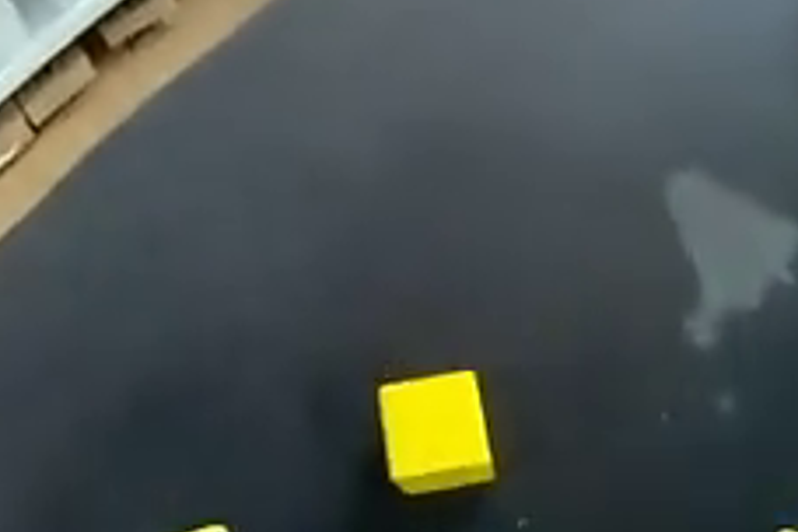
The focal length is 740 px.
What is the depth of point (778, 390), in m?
0.248
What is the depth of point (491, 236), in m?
0.282
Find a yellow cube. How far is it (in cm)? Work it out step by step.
Position in the image: (432, 418)
Edges: (427, 380), (444, 487)
Apparent span = √((444 − 427)² + (487 − 380)²) = 108 px
Actual span ≈ 3.4 cm
Distance = focal length × actual span / apparent span = 740 × 3.4 / 108 = 23.3 cm
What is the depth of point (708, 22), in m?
0.331
